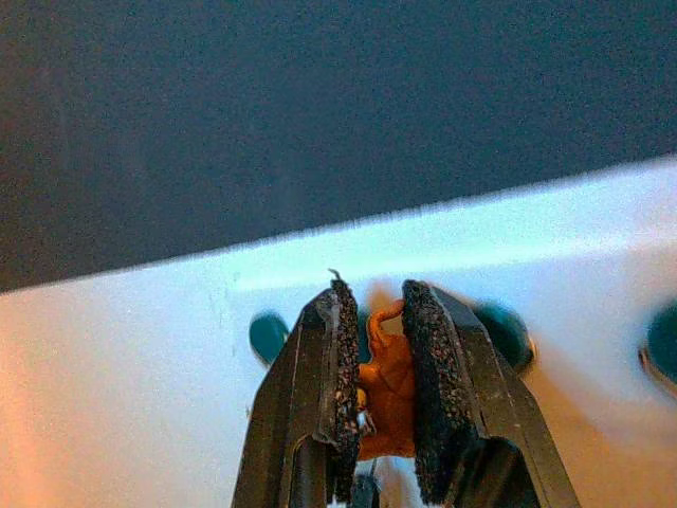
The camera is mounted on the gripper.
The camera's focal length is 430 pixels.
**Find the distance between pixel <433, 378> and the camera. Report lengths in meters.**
Close to 0.08 m.

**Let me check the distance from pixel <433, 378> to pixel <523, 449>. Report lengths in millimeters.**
The distance is about 18 mm.

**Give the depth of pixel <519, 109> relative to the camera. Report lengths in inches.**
Looks like 4 in.

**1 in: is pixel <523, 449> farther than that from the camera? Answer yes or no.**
yes

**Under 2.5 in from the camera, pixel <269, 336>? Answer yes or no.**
no

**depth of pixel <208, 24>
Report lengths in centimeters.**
Roughly 16 cm.

